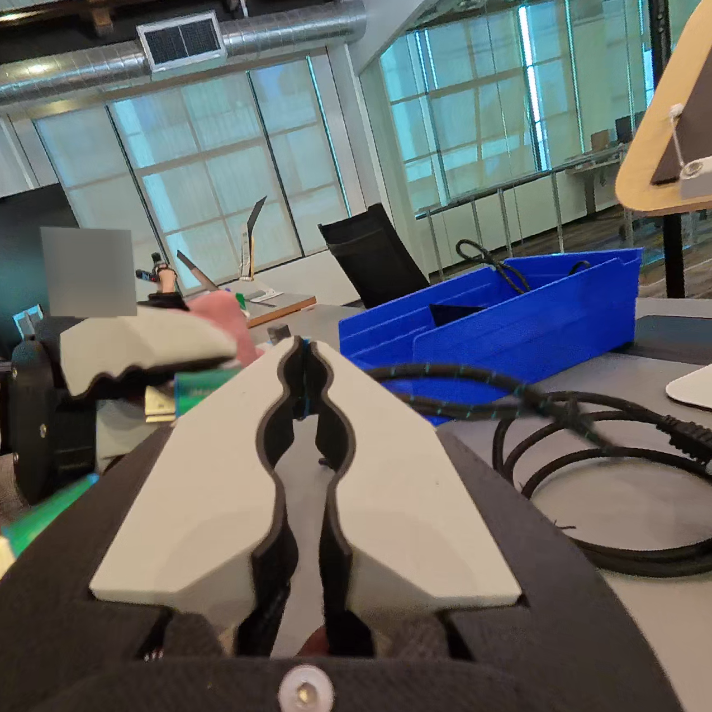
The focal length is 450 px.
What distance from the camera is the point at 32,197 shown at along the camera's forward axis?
308.8cm

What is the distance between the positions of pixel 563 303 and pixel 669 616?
328mm

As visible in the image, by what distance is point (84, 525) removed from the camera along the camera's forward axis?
0.220 feet

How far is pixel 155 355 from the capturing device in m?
0.124

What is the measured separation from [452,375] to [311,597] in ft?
0.586

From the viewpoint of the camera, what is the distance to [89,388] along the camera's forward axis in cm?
15.2

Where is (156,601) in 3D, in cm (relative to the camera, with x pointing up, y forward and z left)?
(-3.4, 5.8, 2.8)

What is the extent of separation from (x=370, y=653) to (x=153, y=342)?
8.01 inches

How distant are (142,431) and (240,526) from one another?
12.4 cm

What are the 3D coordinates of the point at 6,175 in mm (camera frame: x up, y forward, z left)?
(1671, 3984, 3283)

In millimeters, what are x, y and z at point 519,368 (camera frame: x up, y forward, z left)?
(-16, 497, -167)

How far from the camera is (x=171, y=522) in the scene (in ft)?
0.227

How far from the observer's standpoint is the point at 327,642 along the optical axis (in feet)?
0.800

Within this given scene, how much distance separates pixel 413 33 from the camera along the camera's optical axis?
5.363 m

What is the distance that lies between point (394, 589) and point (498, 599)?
0.048 ft

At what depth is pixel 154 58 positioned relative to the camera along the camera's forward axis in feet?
12.727

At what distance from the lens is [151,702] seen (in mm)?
44
